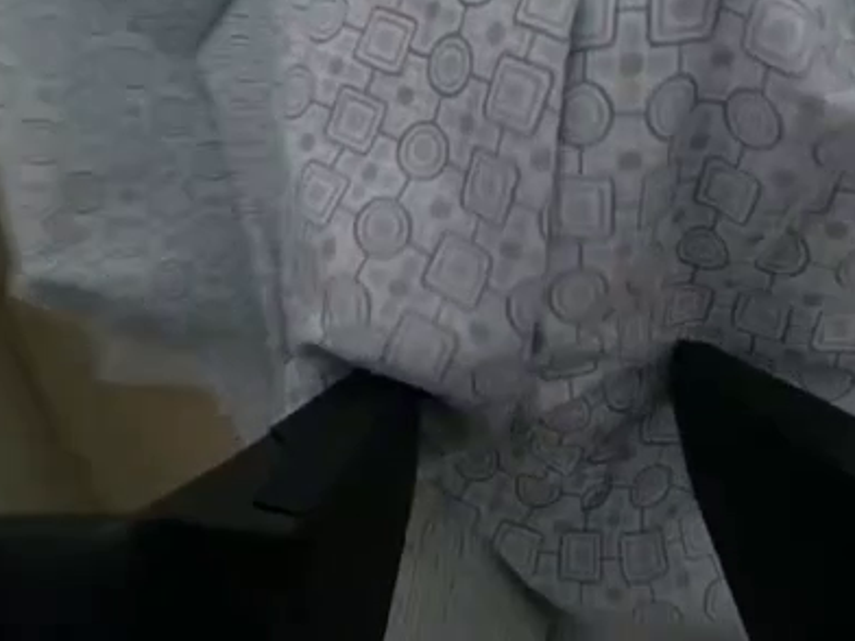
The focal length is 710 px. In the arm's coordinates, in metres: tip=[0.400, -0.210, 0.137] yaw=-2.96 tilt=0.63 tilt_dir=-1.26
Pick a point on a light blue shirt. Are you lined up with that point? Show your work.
Light blue shirt: at (542, 369)
Where the gripper would land if lowered straight down: (549, 375)
Error right in the image ≈ -0.001 m
Error up in the image ≈ -0.001 m
Image right, in the arm's axes = (cos(yaw), sin(yaw)) = (cos(-2.96), sin(-2.96)) = (-0.984, -0.181)
Image up, in the arm's axes = (-sin(yaw), cos(yaw)) = (0.181, -0.984)
Move = error right × image right + error up × image up = -0.001 × (-0.984, -0.181) + (-0.001) × (0.181, -0.984) = (0.001, 0.001) m
New position = tip + move = (0.400, -0.210) + (0.001, 0.001) = (0.401, -0.209) m
Length of the move = √(0.001² + 0.001²) = 0.001 m
Lined up (within 0.02 m)? 0.001 < 0.02, so yes
